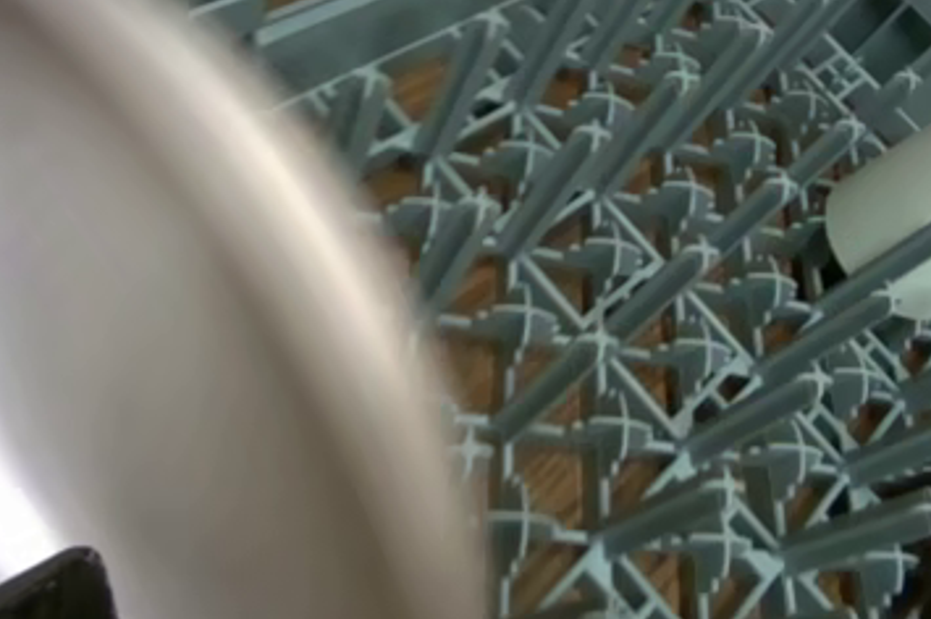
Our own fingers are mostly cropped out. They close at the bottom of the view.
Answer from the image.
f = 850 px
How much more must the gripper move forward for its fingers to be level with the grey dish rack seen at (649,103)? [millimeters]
286
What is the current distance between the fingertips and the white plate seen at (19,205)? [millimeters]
129
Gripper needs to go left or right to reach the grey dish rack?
right
